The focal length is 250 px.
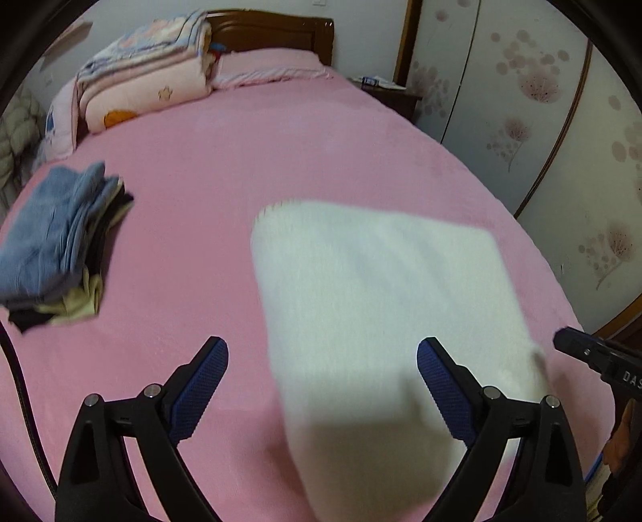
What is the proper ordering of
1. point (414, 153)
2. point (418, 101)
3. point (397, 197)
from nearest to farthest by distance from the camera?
point (397, 197) < point (414, 153) < point (418, 101)

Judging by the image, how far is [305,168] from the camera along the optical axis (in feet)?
1.35

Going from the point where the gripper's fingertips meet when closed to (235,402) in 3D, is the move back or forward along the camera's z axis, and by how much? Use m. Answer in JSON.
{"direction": "forward", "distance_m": 0.060}

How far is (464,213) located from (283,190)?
12.31 inches

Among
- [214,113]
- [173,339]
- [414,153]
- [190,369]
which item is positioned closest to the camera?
[190,369]

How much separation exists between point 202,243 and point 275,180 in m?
0.17

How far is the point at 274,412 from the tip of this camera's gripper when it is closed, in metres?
0.11

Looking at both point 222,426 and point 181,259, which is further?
point 181,259

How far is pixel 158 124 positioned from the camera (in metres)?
0.60

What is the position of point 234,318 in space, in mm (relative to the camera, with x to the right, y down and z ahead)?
(-87, 47, 239)

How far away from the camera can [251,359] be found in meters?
0.22

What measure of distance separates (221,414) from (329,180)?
1.193 feet

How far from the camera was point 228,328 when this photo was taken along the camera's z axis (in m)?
0.23

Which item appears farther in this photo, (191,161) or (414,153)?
(414,153)

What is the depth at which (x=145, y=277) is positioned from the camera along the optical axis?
256 mm

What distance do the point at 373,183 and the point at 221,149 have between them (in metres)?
0.33

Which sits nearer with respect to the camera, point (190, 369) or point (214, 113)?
point (190, 369)

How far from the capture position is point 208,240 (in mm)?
296

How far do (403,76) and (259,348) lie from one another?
2076 millimetres

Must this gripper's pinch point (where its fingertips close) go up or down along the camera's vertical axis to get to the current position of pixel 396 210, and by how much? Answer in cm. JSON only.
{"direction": "up", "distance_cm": 12.7}

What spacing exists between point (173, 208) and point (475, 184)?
1.974ft

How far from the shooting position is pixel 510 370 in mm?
185

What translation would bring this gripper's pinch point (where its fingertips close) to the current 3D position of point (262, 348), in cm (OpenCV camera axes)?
(-5.4, 3.9, 9.3)

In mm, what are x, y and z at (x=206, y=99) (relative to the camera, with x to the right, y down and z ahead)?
(-469, -712, 759)

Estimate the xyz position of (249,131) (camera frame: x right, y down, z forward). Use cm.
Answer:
(-17.1, -34.2, 51.7)

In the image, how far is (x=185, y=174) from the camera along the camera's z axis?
15.51 inches

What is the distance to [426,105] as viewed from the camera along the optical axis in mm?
1308
